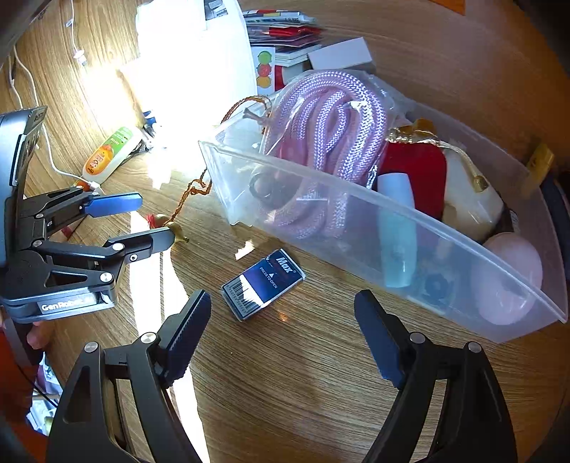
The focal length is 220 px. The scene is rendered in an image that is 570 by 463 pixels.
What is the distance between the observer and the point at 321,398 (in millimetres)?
96

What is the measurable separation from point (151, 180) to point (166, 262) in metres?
0.12

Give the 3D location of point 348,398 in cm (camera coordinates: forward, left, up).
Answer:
(9.4, -3.7, -9.1)

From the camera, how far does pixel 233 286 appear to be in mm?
132

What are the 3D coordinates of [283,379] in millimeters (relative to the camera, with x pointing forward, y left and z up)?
(105, -1, -81)

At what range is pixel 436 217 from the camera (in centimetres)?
11.5

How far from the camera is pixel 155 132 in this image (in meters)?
0.28

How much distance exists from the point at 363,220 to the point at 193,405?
14.0 cm

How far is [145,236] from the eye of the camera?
12.6 cm

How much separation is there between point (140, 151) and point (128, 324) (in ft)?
0.81

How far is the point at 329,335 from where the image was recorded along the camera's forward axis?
0.387 feet

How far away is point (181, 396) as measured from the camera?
0.318 ft

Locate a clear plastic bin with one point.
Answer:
[356,228]

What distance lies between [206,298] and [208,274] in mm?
45

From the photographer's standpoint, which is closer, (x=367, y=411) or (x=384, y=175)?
(x=367, y=411)

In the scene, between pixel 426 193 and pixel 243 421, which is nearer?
pixel 243 421

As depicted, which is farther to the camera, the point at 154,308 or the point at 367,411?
the point at 154,308

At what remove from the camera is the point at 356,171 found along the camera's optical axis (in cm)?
11.7
